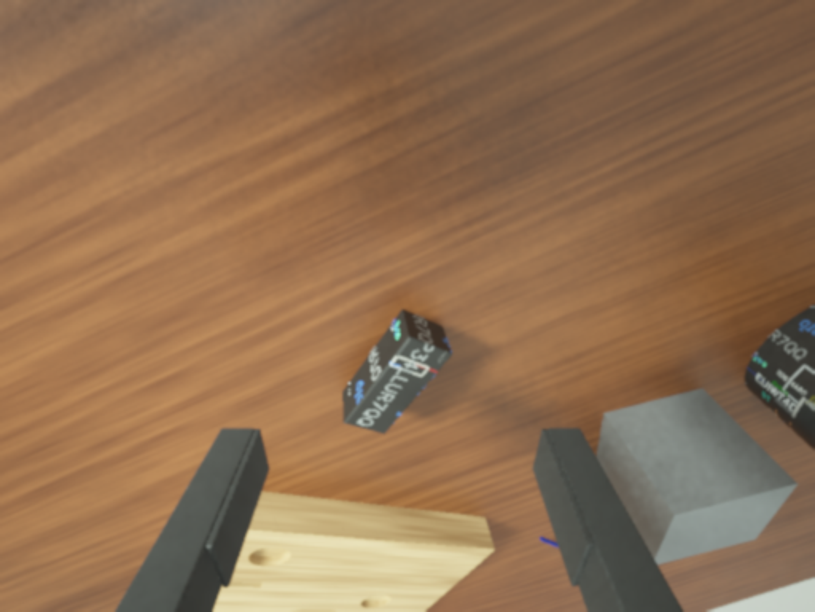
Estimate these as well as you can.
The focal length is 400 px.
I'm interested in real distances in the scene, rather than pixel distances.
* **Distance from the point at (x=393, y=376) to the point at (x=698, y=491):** 15.7 centimetres
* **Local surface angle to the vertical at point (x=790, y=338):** 2 deg
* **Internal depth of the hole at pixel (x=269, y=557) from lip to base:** 0.5 centimetres
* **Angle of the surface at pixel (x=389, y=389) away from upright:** 90 deg
